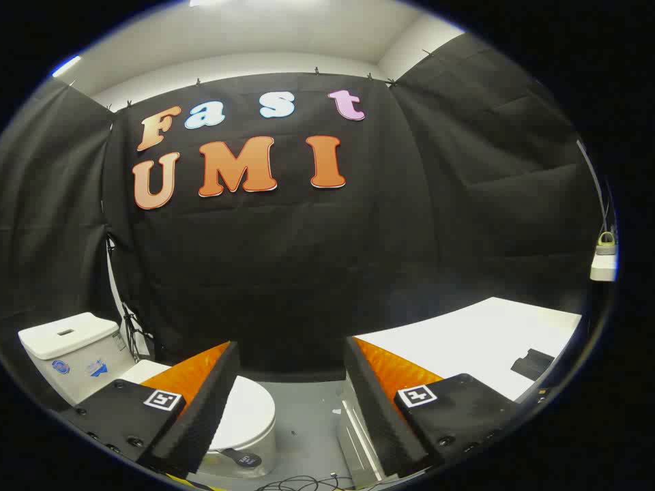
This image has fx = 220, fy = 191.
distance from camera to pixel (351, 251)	1.06 metres
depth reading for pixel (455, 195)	1.09 metres
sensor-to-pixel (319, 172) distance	1.02 metres
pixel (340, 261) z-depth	1.06 metres
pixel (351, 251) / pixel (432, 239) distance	0.47 metres
